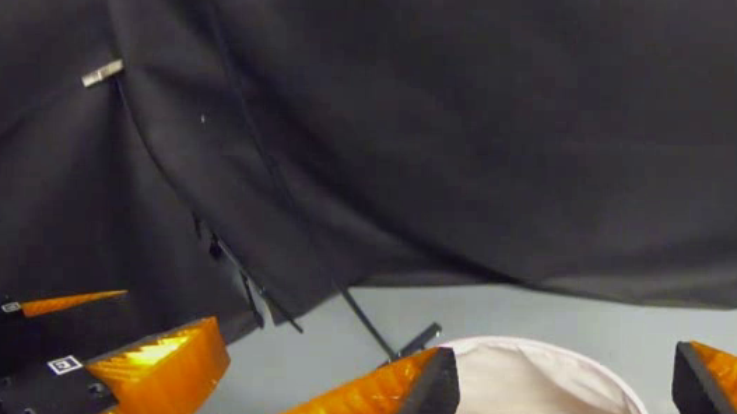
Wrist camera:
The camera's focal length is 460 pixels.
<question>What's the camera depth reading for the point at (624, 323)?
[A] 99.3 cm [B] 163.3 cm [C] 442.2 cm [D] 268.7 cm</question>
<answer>A</answer>
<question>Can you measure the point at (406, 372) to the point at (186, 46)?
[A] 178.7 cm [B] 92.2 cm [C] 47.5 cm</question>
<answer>B</answer>
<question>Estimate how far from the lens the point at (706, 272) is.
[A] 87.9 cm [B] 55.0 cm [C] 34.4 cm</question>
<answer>A</answer>
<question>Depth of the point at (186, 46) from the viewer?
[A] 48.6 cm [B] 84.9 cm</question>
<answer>B</answer>
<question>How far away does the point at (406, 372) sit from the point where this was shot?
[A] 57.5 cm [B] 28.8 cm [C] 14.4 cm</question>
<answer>C</answer>
